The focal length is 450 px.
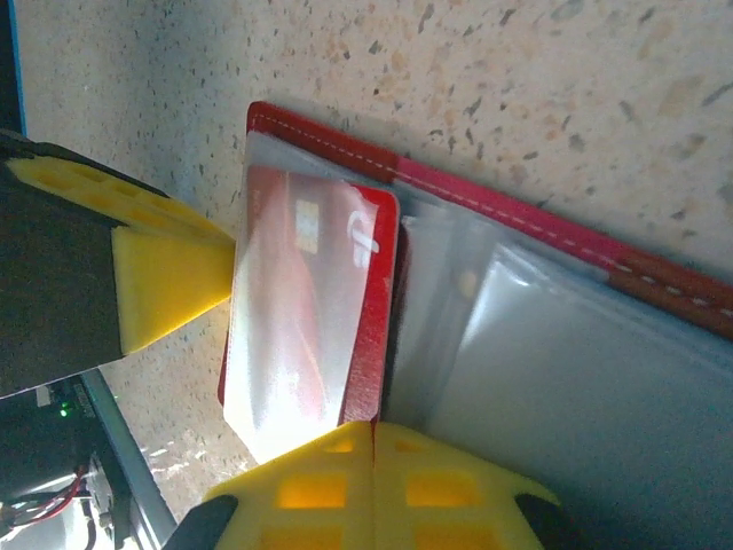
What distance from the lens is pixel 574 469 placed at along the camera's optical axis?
0.222 ft

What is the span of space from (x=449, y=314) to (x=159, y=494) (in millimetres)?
259

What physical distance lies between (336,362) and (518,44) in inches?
2.74

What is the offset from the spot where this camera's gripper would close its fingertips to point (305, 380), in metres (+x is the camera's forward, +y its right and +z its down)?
(0.015, -0.017, -0.010)

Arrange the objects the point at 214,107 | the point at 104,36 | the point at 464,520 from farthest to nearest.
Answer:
the point at 104,36
the point at 214,107
the point at 464,520

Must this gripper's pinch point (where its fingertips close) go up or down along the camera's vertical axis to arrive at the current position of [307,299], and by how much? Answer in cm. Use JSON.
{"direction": "up", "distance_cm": 3.0}

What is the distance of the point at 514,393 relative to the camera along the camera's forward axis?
2.85 inches

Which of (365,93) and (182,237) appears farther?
(182,237)

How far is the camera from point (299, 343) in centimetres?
10.8

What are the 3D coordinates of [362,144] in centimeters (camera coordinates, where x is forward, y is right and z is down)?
(9.4, -0.1, -2.8)

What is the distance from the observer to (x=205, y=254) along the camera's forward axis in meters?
0.125

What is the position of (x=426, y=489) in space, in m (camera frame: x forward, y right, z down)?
(0.071, 0.009, 0.033)

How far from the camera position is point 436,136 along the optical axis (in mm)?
85

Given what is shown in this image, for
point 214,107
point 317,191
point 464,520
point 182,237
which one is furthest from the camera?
point 214,107

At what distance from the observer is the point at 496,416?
7.6 centimetres

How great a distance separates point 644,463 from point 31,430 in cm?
40.9

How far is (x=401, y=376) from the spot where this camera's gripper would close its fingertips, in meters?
0.017

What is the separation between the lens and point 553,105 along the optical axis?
0.224 feet

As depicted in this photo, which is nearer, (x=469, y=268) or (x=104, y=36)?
(x=469, y=268)

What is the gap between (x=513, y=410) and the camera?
0.240 feet

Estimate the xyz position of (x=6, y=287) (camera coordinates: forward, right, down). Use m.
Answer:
(0.101, -0.083, 0.002)

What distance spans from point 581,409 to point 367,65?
0.255 feet

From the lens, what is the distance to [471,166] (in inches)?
3.15

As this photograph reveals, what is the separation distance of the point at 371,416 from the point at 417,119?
61mm

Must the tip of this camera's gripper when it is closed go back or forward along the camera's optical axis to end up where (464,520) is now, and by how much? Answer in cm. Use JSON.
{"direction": "back", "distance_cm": 3.5}

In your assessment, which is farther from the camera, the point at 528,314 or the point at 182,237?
the point at 182,237
